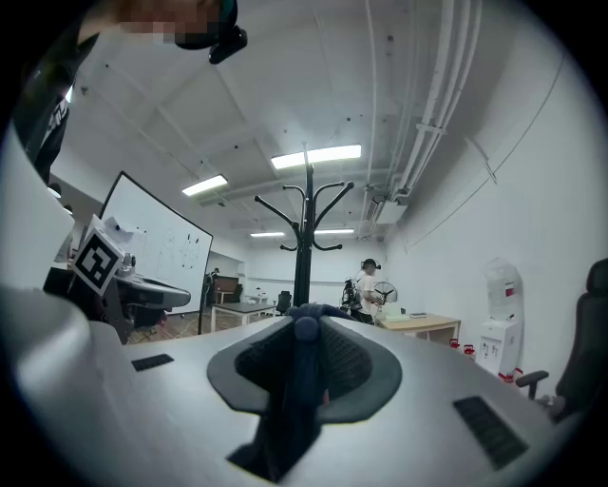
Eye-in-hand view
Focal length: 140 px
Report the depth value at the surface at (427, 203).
About 89.7 inches from the camera.
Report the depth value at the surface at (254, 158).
About 113.9 inches from the camera.
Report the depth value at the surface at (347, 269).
About 213.5 inches from the camera.
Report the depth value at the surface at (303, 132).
About 91.7 inches from the camera.
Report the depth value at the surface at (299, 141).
About 98.5 inches from the camera.
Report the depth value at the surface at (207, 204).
About 158.9 inches from the camera.
